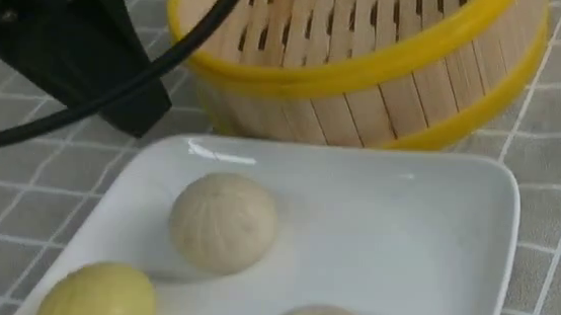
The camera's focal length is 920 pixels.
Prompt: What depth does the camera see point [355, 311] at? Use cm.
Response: The camera is 42.7 cm from point [355, 311].

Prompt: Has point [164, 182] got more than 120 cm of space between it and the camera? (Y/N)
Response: N.

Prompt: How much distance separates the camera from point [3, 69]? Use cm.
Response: The depth is 75.3 cm.

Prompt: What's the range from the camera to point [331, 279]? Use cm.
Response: 44.9 cm, roughly.

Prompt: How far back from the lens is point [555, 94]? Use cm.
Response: 50.8 cm, roughly.

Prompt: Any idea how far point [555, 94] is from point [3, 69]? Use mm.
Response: About 438 mm, straight-line.

